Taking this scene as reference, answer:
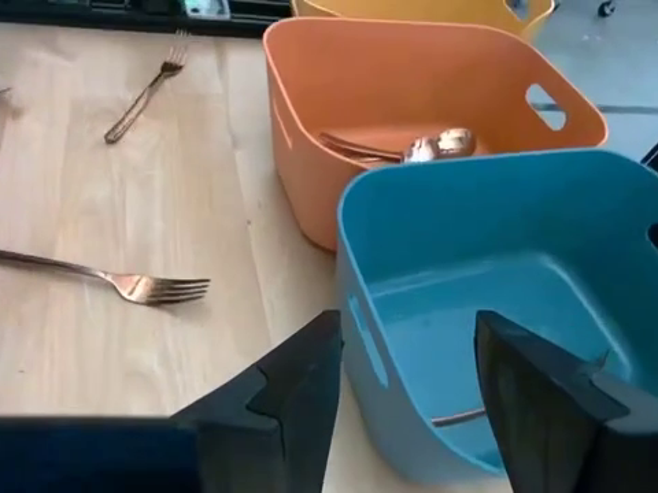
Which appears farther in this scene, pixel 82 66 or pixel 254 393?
pixel 82 66

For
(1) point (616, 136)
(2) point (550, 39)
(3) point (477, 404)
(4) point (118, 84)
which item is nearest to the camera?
(3) point (477, 404)

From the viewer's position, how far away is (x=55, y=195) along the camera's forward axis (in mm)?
368

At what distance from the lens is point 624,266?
0.35 meters

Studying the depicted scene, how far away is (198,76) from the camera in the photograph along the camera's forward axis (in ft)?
1.62

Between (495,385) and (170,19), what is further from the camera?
(170,19)

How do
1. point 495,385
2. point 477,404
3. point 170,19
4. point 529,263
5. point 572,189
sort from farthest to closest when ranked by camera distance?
point 170,19, point 529,263, point 572,189, point 477,404, point 495,385

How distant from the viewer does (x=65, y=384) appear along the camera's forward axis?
0.926 feet

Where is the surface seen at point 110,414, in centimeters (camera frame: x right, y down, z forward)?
(-13.0, 10.0, 27.5)

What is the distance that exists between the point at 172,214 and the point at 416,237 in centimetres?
19.9

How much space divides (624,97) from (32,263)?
2960mm

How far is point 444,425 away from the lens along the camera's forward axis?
0.966 ft

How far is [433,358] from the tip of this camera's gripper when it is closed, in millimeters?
235

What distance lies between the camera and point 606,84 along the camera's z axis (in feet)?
8.14

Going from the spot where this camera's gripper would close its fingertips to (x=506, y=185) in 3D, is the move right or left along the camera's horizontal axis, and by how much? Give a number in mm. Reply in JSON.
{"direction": "right", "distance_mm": 114}

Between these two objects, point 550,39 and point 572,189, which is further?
point 550,39

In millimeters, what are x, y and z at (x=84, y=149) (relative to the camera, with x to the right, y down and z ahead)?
(-210, -84, 402)

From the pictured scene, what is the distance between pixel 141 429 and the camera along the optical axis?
0.118 ft

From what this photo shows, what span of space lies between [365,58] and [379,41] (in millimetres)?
19

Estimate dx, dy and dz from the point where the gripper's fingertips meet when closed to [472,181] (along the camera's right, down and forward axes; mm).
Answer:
(83, -66, 203)

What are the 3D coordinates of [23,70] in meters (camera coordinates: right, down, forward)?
(-0.292, -0.170, 0.453)

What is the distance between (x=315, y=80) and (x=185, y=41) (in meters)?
0.21

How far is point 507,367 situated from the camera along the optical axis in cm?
8.3

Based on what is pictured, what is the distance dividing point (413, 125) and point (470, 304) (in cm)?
22.5

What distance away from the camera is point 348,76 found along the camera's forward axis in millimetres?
422

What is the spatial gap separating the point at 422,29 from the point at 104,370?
380 millimetres

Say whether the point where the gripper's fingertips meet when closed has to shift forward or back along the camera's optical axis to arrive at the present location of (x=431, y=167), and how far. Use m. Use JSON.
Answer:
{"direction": "forward", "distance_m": 0.179}
